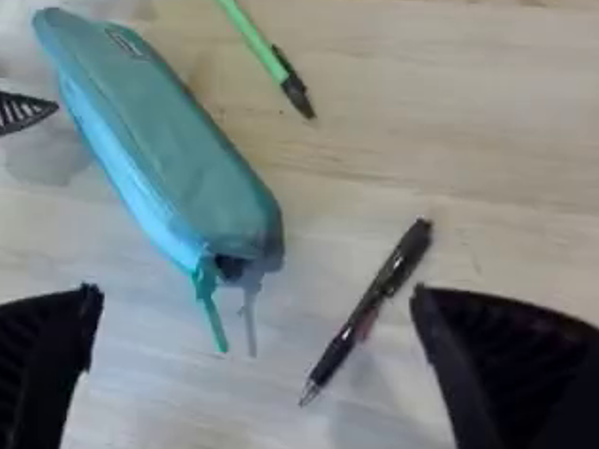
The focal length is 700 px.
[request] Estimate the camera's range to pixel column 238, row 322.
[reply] 48.3 centimetres
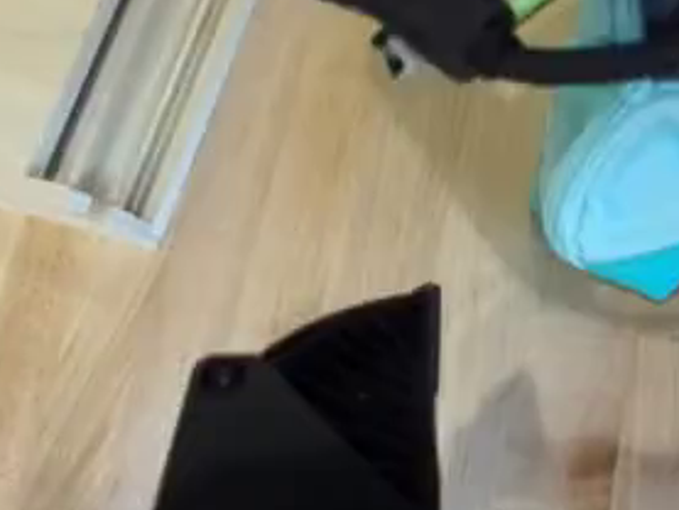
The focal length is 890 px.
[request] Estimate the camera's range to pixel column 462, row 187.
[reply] 40.4 centimetres
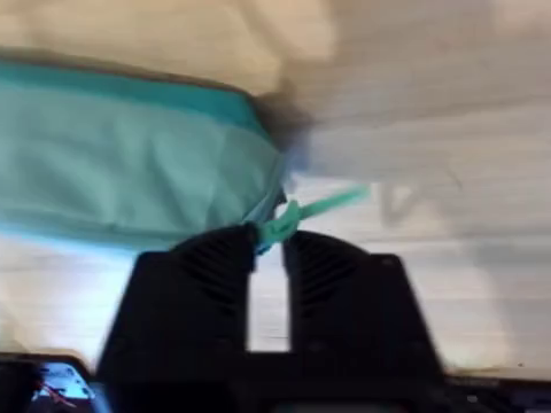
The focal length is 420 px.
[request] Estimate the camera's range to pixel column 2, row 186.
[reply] 19.1 centimetres
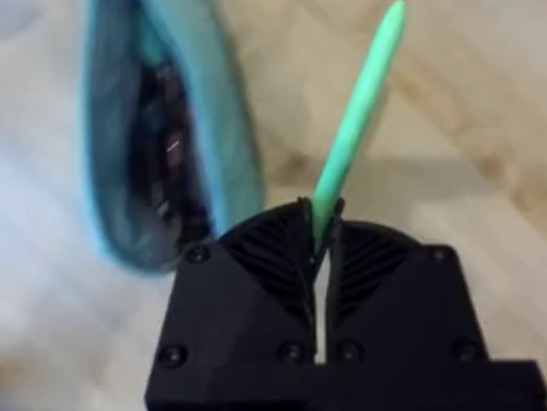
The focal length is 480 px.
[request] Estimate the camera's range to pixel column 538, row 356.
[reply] 37.5 centimetres
